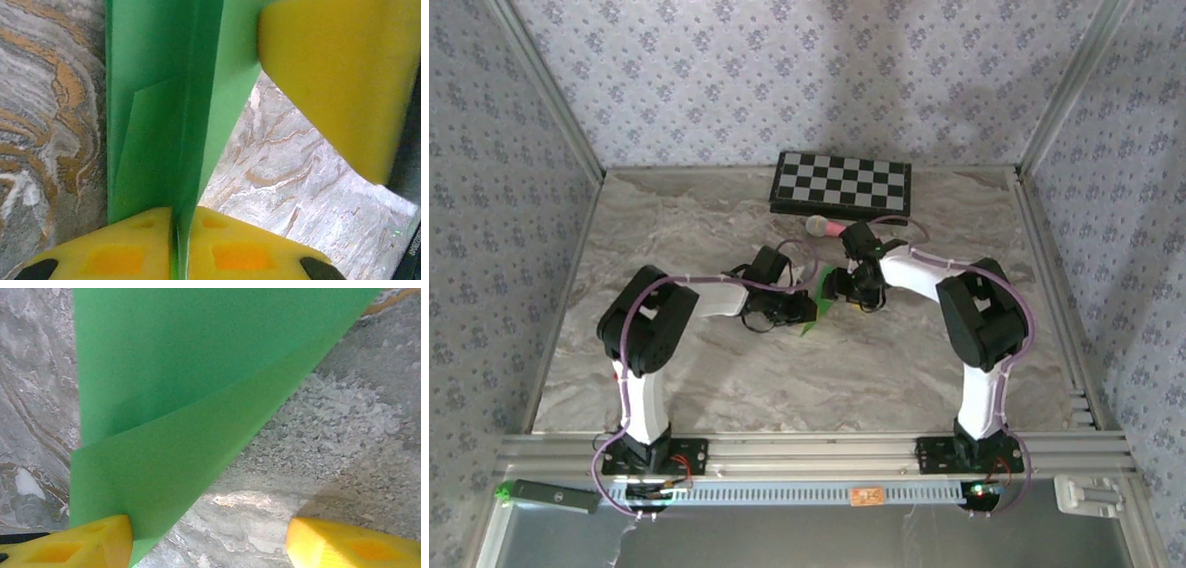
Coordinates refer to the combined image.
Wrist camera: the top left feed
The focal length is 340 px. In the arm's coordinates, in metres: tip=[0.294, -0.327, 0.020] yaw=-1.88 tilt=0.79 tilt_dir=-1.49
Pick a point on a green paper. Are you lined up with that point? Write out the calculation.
Green paper: pixel (177, 20)
Spot straight below the gripper: (167, 219)
Error right in the picture ≈ -0.003 m
Error up in the picture ≈ 0.055 m
Picture right, in the arm's axes = (cos(yaw), sin(yaw)) = (cos(-1.88), sin(-1.88)) = (-0.304, -0.953)
Picture up, in the arm's axes = (-sin(yaw), cos(yaw)) = (0.953, -0.304)
Move = error right × picture right + error up × picture up = -0.003 × (-0.304, -0.953) + 0.055 × (0.953, -0.304) = (0.053, -0.014) m
Goal = tip + move = (0.294, -0.327) + (0.053, -0.014) = (0.347, -0.341) m
Distance to move = √(0.053² + (-0.014)²) = 0.055 m
Lined up (within 0.02 m)? 0.055 ≥ 0.02, so no
